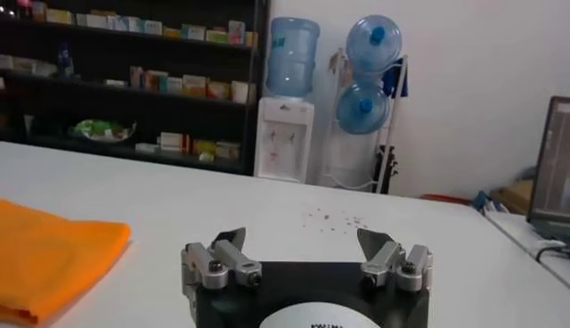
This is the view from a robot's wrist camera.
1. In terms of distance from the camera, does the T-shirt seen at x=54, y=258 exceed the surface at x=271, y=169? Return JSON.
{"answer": false}
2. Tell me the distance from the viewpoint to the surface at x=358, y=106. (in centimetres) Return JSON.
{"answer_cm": 147.8}
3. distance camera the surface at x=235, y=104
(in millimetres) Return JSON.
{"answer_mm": 1660}
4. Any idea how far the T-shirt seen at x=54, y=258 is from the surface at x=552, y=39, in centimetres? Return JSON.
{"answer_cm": 241.4}
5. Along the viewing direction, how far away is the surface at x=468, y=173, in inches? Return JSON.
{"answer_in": 77.3}
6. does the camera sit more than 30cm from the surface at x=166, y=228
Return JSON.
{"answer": true}
